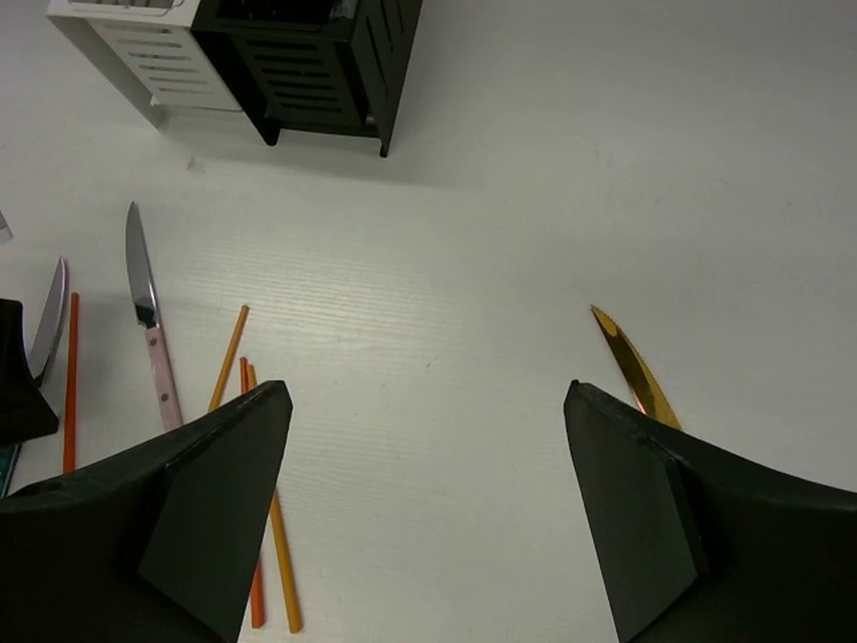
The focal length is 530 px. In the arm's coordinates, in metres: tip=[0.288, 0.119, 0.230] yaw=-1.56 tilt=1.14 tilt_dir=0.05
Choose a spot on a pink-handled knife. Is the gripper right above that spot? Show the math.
Pink-handled knife: pixel (151, 323)
Going straight down, the gripper lands at: (463, 439)
Offset right in the image: about -0.245 m
Offset up in the image: about 0.093 m
Image right, in the arm's axes = (cos(yaw), sin(yaw)) = (cos(-1.56), sin(-1.56)) = (0.011, -1.000)
Image up, in the arm's axes = (-sin(yaw), cos(yaw)) = (1.000, 0.011)
Move = offset right * image right + offset up * image up = -0.245 * (0.011, -1.000) + 0.093 * (1.000, 0.011) = (0.090, 0.246) m
New position = tip + move = (0.288, 0.119) + (0.090, 0.246) = (0.378, 0.365) m
Length of the move = sqrt(0.090^2 + 0.246^2) = 0.262 m
Lined up (within 0.02 m)? 0.262 >= 0.02, so no
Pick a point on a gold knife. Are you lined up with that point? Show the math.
Gold knife: pixel (630, 366)
Going straight down, the gripper lands at: (463, 439)
Offset right in the image: about 0.119 m
Offset up in the image: about 0.050 m
Image right, in the arm's axes = (cos(yaw), sin(yaw)) = (cos(-1.56), sin(-1.56)) = (0.011, -1.000)
Image up, in the arm's axes = (-sin(yaw), cos(yaw)) = (1.000, 0.011)
Move = offset right * image right + offset up * image up = 0.119 * (0.011, -1.000) + 0.050 * (1.000, 0.011) = (0.051, -0.118) m
New position = tip + move = (0.288, 0.119) + (0.051, -0.118) = (0.339, 0.001) m
Length of the move = sqrt(0.051^2 + (-0.118)^2) = 0.129 m
Lined up (within 0.02 m)? 0.129 >= 0.02, so no
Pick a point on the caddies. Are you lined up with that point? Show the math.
Caddies: pixel (323, 60)
Going straight down, the gripper lands at: (463, 439)
Offset right in the image: about -0.081 m
Offset up in the image: about 0.240 m
Image right, in the arm's axes = (cos(yaw), sin(yaw)) = (cos(-1.56), sin(-1.56)) = (0.011, -1.000)
Image up, in the arm's axes = (-sin(yaw), cos(yaw)) = (1.000, 0.011)
Move = offset right * image right + offset up * image up = -0.081 * (0.011, -1.000) + 0.240 * (1.000, 0.011) = (0.239, 0.084) m
New position = tip + move = (0.288, 0.119) + (0.239, 0.084) = (0.527, 0.203) m
Length of the move = sqrt(0.239^2 + 0.084^2) = 0.253 m
Lined up (within 0.02 m)? 0.253 >= 0.02, so no
